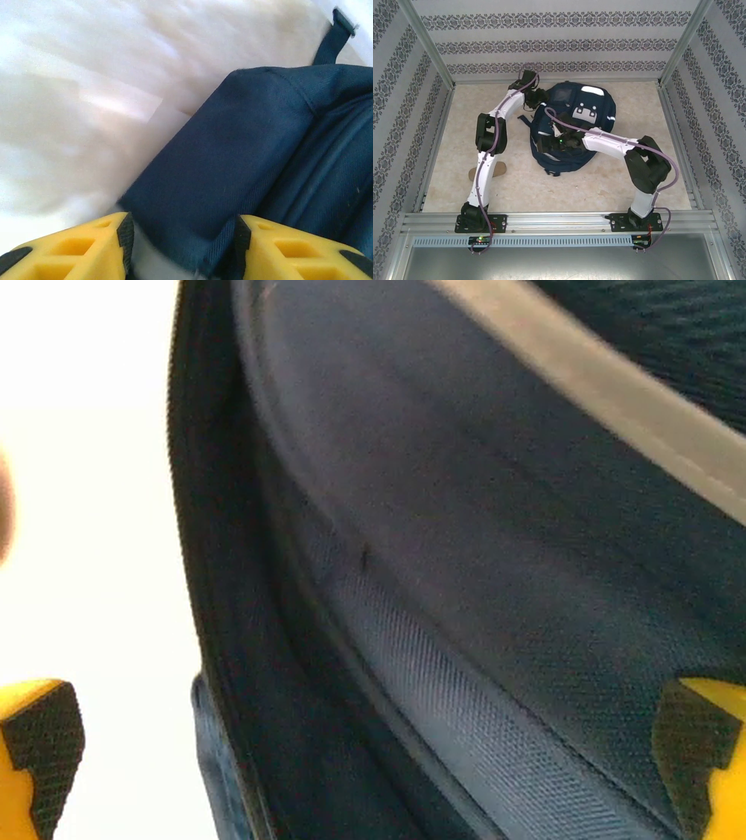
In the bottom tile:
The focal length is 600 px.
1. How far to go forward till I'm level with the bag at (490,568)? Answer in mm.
19 mm
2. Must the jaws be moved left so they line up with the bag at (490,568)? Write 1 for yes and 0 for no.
0
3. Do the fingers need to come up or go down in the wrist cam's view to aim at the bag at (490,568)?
Up
